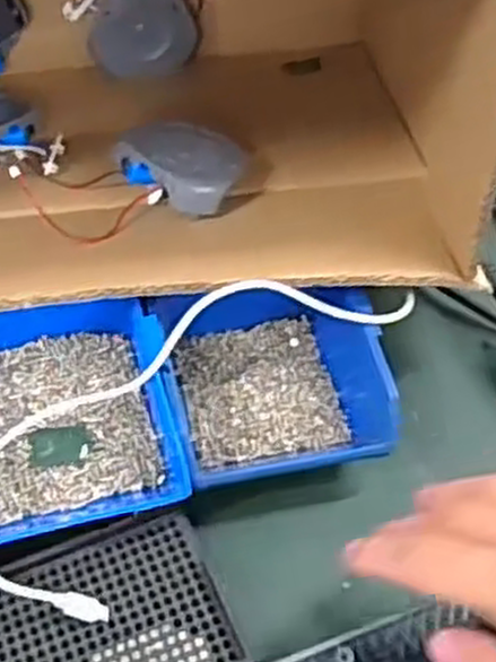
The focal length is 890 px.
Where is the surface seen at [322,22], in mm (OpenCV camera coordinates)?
(53, -227, 663)

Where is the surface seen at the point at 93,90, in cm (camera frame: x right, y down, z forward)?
(-11.4, -17.6, 64.2)

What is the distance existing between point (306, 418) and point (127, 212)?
15.8 centimetres

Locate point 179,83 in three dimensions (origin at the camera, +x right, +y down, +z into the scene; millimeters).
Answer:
(-52, -184, 657)

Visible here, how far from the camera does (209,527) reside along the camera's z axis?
1.520 ft

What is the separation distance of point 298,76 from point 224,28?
0.215 feet

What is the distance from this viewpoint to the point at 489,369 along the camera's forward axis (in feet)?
1.787

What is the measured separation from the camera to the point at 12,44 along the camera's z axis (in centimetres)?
65.3

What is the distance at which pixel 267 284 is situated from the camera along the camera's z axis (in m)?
0.459

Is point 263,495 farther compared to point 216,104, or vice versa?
point 216,104

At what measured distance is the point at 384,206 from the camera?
543 mm

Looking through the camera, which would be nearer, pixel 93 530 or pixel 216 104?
pixel 93 530

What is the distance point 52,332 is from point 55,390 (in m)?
0.035

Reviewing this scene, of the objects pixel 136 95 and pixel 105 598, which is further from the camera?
pixel 136 95

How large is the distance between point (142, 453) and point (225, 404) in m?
0.058

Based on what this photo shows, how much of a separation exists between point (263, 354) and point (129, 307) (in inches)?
3.52

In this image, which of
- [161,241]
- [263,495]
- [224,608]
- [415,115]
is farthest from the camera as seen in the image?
[415,115]

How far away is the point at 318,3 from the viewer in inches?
25.74

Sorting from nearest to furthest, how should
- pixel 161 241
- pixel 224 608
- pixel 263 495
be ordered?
pixel 224 608, pixel 263 495, pixel 161 241

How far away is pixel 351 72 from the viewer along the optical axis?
65.7 cm

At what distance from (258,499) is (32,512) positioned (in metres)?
0.119

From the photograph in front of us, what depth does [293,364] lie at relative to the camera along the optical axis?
523mm

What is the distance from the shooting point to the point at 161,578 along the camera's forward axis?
0.446 meters
